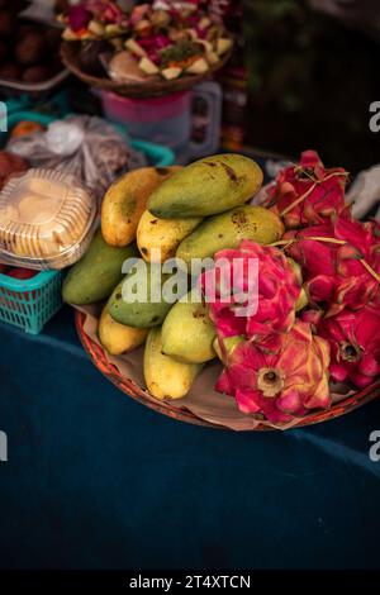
closer to camera: the woven basket at (133, 86) or the dragon fruit at (279, 376)? Format: JSON
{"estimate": "dragon fruit"}
closer to camera: the green mango at (207, 187) or the plastic container at (169, 118)? Format: JSON
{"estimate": "green mango"}
i need the depth for the plastic bag at (80, 151)
Report lengths in m. Format: JSON
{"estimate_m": 1.190}
What's the dragon fruit at (279, 376)'s width, in m? Format: JSON
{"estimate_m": 0.109}
Okay, and how long is the green mango at (207, 187), in m? Format: JSON
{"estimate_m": 0.119}
Ignore everything else; how wide is the green mango at (207, 187), in m? Format: JSON
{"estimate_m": 0.057}
What would the woven basket at (133, 86) measure tip to tip, in m? Format: JSON
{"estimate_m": 0.211}
